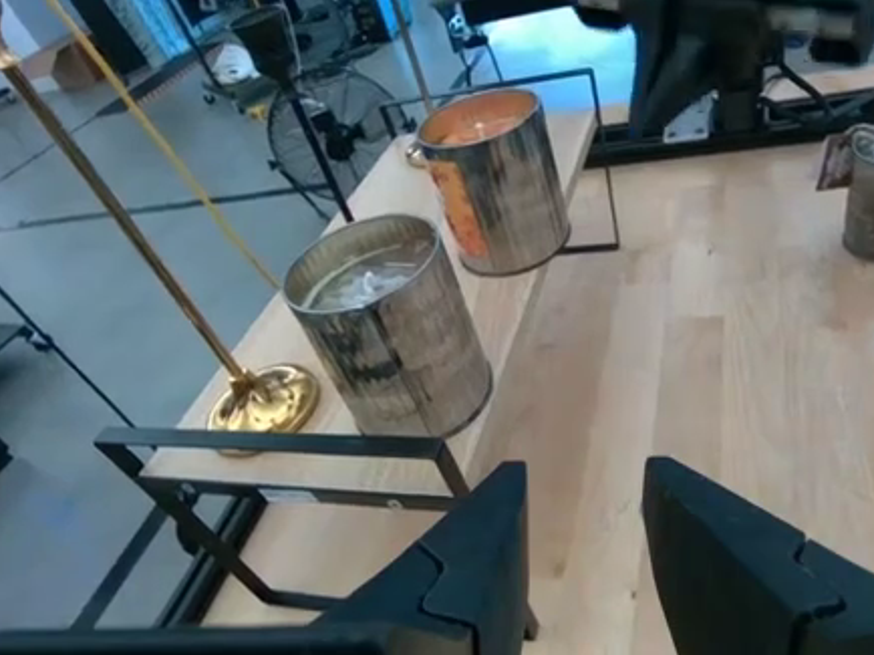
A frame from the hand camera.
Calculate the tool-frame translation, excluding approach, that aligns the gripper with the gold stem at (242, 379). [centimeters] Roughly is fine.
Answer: Left: 17 cm / down: 8 cm.
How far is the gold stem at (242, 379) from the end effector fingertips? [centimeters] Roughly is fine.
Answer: 31 cm.
